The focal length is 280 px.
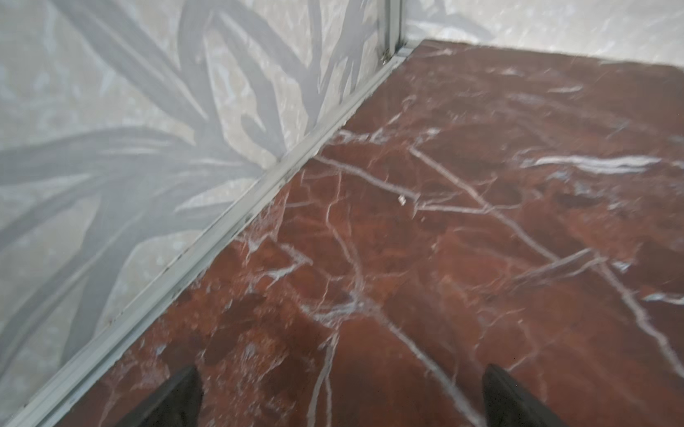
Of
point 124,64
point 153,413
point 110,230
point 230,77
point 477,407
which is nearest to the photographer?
point 153,413

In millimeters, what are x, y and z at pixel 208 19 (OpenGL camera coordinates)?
(-109, 148, -234)

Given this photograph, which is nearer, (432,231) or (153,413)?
(153,413)

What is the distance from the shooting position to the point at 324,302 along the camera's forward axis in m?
0.172

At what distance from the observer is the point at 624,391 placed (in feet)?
0.416

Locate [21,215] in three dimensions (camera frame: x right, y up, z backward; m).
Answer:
(-0.201, -0.001, -0.176)

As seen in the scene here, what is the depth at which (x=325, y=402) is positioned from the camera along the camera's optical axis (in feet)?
0.455

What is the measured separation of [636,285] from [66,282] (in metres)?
0.378

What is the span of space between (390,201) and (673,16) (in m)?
0.377

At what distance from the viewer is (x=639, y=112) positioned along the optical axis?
0.253 m

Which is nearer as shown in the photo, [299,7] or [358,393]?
[358,393]

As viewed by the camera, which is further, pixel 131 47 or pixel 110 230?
pixel 110 230

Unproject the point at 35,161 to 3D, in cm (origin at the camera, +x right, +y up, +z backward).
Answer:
(-19.0, 3.0, -17.5)

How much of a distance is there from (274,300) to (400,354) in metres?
0.083

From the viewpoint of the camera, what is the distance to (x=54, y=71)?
0.559 feet

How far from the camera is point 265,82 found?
301mm

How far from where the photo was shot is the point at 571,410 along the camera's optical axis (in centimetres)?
12.5

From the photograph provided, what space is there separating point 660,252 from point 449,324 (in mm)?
140

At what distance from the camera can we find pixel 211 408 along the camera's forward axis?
0.143m

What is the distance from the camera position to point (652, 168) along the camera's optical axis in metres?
0.210

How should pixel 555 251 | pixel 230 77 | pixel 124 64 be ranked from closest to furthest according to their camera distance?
pixel 555 251
pixel 124 64
pixel 230 77

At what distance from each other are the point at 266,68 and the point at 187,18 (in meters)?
0.084

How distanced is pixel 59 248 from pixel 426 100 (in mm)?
341
